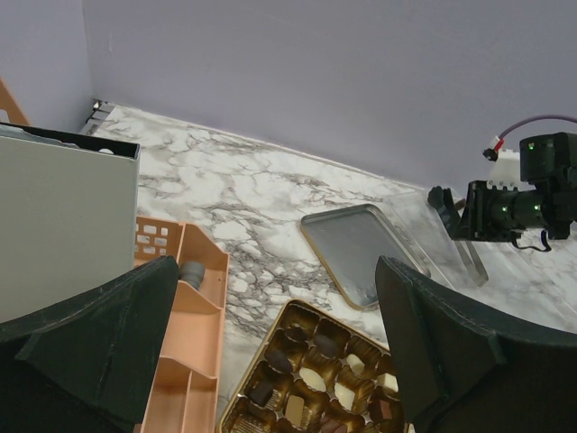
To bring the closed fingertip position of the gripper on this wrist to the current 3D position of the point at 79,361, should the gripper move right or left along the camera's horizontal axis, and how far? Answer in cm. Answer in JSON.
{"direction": "left", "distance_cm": 4.1}

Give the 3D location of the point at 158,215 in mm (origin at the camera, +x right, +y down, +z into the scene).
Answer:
(-201, -9, 532)

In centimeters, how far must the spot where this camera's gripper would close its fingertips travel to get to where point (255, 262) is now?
38.4

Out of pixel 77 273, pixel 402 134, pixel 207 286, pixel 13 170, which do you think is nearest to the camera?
pixel 13 170

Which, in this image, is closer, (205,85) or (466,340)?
(466,340)

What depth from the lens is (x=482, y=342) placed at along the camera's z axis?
0.07 meters

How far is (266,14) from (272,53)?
6.3 cm

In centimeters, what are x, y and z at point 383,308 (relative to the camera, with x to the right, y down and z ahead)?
(3.6, 3.4, 13.8)

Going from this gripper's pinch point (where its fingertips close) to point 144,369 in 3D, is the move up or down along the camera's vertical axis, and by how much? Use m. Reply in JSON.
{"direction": "down", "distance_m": 0.030}

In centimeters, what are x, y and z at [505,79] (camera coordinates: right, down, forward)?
(39.4, -26.0, 64.3)

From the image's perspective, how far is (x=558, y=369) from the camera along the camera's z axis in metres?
0.05

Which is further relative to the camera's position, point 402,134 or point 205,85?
point 402,134

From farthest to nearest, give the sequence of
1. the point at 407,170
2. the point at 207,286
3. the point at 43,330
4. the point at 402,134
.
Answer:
the point at 407,170 > the point at 402,134 > the point at 207,286 > the point at 43,330

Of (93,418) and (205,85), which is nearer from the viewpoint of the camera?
(93,418)

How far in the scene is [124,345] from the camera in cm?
10.1

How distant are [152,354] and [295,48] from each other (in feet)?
2.00

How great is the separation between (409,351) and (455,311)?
0.092 feet

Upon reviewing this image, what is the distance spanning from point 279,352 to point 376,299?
20.1cm

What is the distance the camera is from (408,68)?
0.63 metres

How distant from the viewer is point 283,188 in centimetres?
66.2

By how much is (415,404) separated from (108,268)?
172 millimetres

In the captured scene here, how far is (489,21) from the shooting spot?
57.4 centimetres

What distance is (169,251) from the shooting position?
45.4 centimetres

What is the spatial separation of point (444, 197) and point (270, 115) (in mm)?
387

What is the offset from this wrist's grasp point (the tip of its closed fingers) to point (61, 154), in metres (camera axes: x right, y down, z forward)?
(-0.100, -0.050, 0.014)

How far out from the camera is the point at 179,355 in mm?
382

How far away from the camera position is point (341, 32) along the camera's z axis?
596mm
